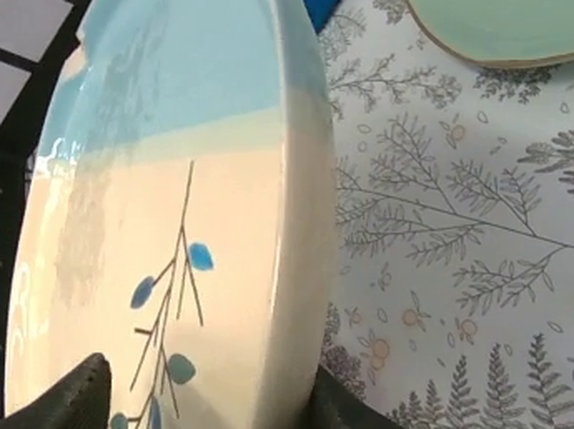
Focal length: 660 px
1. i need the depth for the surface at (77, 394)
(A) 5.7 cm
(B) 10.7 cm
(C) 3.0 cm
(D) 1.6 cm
(B) 10.7 cm
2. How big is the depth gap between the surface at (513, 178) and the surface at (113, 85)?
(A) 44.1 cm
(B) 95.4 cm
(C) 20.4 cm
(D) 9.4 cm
(D) 9.4 cm
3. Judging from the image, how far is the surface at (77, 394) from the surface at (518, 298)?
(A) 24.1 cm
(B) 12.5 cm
(A) 24.1 cm
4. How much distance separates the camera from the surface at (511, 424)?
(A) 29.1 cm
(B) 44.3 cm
(A) 29.1 cm
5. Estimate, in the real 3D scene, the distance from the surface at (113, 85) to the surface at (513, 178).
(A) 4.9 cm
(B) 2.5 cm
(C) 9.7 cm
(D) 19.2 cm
(D) 19.2 cm
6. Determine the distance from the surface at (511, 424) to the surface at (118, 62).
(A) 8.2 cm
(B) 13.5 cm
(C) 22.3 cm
(C) 22.3 cm
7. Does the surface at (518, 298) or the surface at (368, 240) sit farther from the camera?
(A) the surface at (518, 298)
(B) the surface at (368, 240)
(B) the surface at (368, 240)
